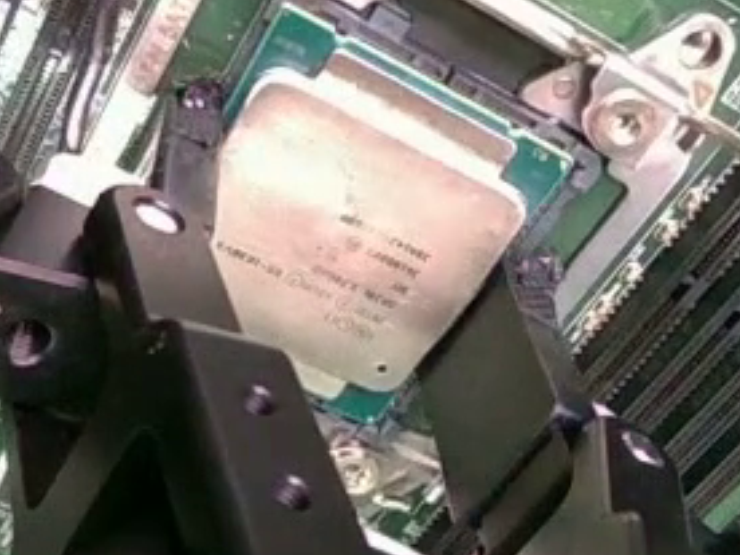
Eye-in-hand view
[INFO] 3D dist point (x=526, y=274) to the cpu located at (x=376, y=197): 25 mm.
[INFO] est. distance point (x=703, y=170) to point (x=636, y=352): 31 mm.
[INFO] depth of point (x=703, y=170): 155 mm.
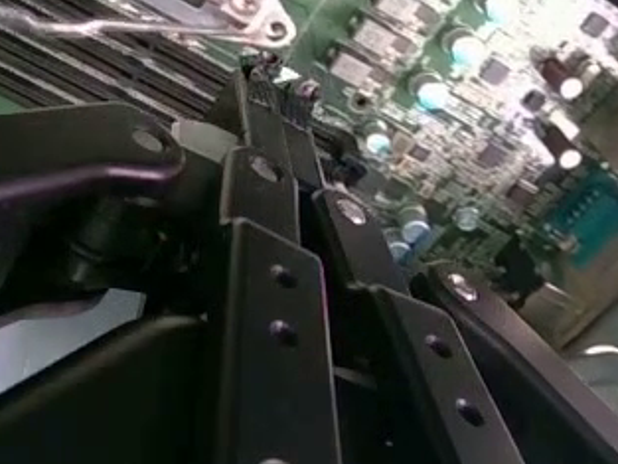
[INFO] 3D dist point (x=83, y=26) to point (x=113, y=42): 9 mm.
[INFO] est. distance point (x=599, y=407) to point (x=425, y=364): 31 mm.
[INFO] depth of point (x=113, y=42): 202 mm.
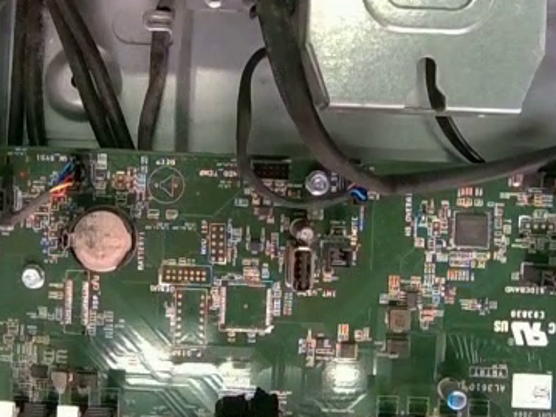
[INFO] 3D dist point (x=87, y=34) to the coin battery located at (x=102, y=239): 71 mm.
[INFO] est. distance point (x=199, y=62) to point (x=24, y=155): 69 mm.
[INFO] depth of the coin battery located at (x=102, y=239): 196 mm.
